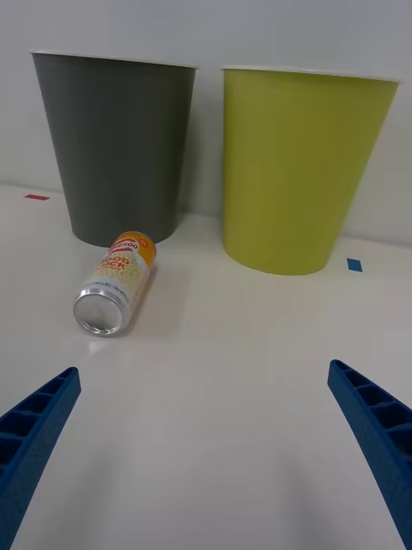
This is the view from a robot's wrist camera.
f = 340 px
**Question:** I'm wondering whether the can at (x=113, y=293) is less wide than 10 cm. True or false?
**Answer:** true

